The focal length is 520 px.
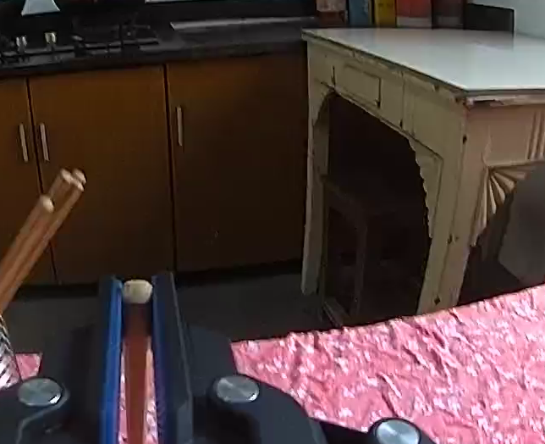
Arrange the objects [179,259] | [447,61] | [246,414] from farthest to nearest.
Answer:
[179,259] > [447,61] > [246,414]

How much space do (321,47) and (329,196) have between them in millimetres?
373

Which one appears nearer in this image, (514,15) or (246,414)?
(246,414)

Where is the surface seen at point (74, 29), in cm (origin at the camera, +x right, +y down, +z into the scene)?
(-59.8, -60.0, 145.2)

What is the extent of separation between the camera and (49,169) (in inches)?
52.54

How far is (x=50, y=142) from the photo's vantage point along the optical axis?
130.2cm

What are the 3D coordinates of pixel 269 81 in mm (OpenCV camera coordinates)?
(-1, -383, 1406)

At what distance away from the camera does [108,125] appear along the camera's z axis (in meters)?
1.331

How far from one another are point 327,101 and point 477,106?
0.669m

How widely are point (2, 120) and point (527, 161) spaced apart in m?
1.240

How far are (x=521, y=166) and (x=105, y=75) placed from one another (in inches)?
40.28

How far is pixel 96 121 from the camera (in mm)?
1316

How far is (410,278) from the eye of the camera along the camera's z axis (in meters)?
1.299

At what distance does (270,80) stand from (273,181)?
302 millimetres

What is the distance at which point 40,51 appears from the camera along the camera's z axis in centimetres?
128.8

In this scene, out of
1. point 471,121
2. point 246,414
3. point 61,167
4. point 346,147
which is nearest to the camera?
point 246,414

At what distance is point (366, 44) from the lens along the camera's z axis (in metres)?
1.069

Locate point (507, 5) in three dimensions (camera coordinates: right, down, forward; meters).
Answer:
(0.849, -0.686, 1.550)

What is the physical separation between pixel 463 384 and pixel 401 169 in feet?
3.233

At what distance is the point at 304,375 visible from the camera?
1.469 feet

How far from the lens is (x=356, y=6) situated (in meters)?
1.768

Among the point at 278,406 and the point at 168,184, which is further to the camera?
the point at 168,184
